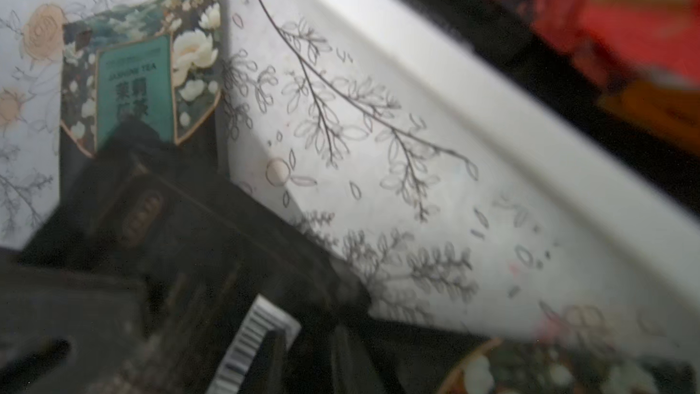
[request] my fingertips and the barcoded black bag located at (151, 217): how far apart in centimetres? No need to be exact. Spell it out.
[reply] Six centimetres
